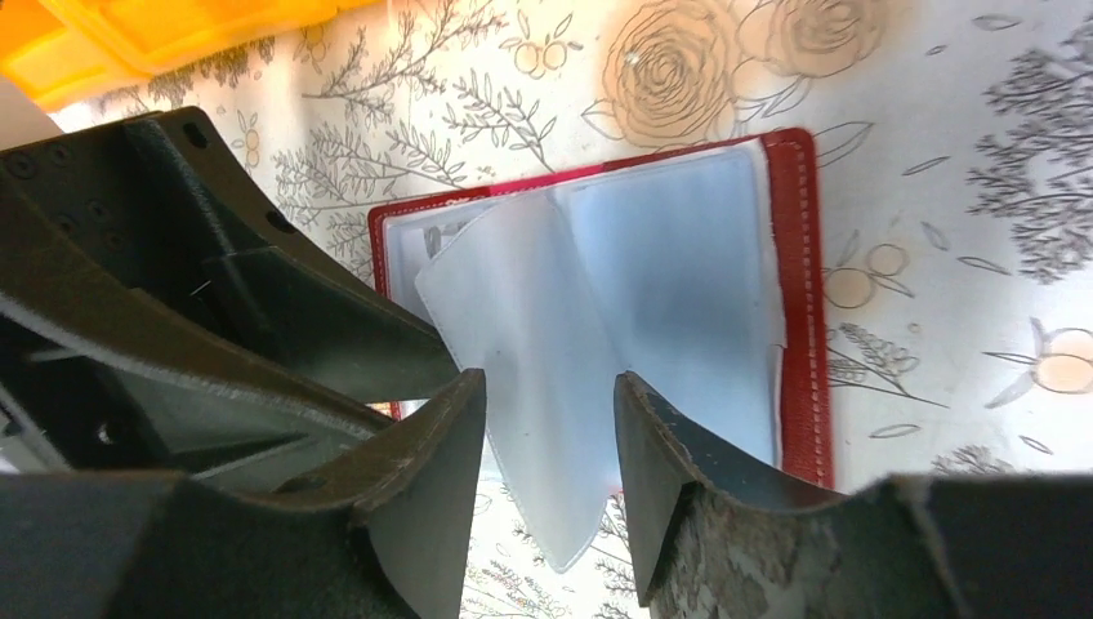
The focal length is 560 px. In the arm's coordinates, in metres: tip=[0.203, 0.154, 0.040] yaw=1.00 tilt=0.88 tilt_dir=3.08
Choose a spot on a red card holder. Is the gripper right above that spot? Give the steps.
Red card holder: pixel (786, 145)
Going straight down, the gripper lands at: (587, 367)
Offset right in the image ≈ 0.051 m
Offset up in the image ≈ 0.063 m
Image right, in the arm's axes = (cos(yaw), sin(yaw)) = (cos(1.00), sin(1.00)) = (0.540, 0.841)
Image up, in the arm's axes = (-sin(yaw), cos(yaw)) = (-0.841, 0.540)
Move = offset right * image right + offset up * image up = 0.051 * (0.540, 0.841) + 0.063 * (-0.841, 0.540) = (-0.025, 0.077) m
Goal = tip + move = (0.203, 0.154) + (-0.025, 0.077) = (0.178, 0.231) m
Distance to move = sqrt((-0.025)^2 + 0.077^2) = 0.081 m
Lined up (within 0.02 m)? 0.081 >= 0.02, so no
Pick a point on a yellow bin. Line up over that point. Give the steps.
Yellow bin: pixel (85, 48)
Going straight down, the gripper lands at: (587, 367)
Offset right in the image ≈ -0.223 m
Offset up in the image ≈ 0.122 m
Image right, in the arm's axes = (cos(yaw), sin(yaw)) = (cos(1.00), sin(1.00)) = (0.540, 0.841)
Image up, in the arm's axes = (-sin(yaw), cos(yaw)) = (-0.841, 0.540)
Move = offset right * image right + offset up * image up = -0.223 * (0.540, 0.841) + 0.122 * (-0.841, 0.540) = (-0.223, -0.122) m
Goal = tip + move = (0.203, 0.154) + (-0.223, -0.122) = (-0.020, 0.032) m
Distance to move = sqrt((-0.223)^2 + (-0.122)^2) = 0.254 m
Lined up before the move (within 0.02 m)? 0.254 >= 0.02, so no
